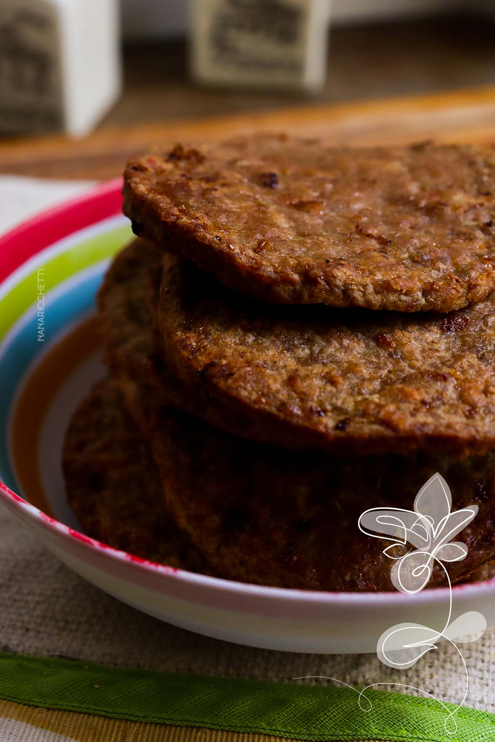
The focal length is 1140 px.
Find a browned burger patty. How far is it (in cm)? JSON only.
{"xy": [120, 484], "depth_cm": 30.6}
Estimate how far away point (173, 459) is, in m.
0.282
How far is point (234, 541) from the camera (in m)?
0.270
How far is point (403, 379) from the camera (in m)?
0.257
